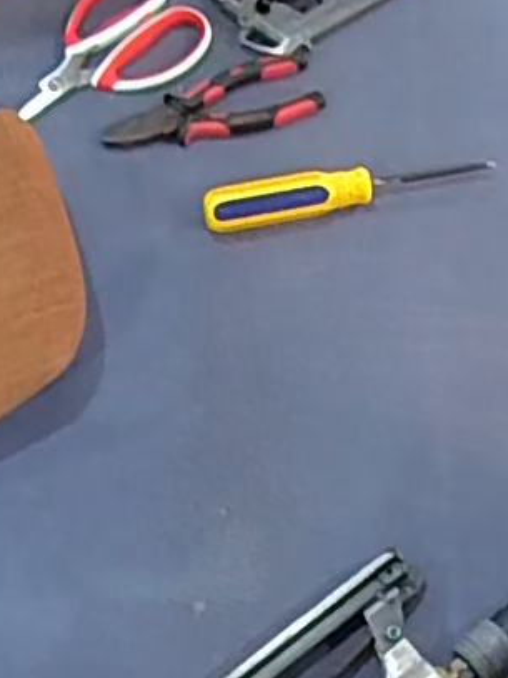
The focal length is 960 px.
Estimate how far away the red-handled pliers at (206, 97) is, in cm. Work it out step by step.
Edge pixels: (102, 136), (305, 68)
True span across the view ≈ 15.1 cm
Apparent span = √((305 - 102)² + (136 - 68)²) = 214 px
Distance from the camera = focal length · true span / apparent span = 960 · 15.1 / 214 = 67.7 cm
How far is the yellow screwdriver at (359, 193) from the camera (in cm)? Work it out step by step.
Edge pixels: (203, 215), (496, 163)
True span across the view ≈ 20.0 cm
Apparent span = √((496 - 203)² + (215 - 163)²) = 298 px
Distance from the camera = focal length · true span / apparent span = 960 · 20.0 / 298 = 64.4 cm
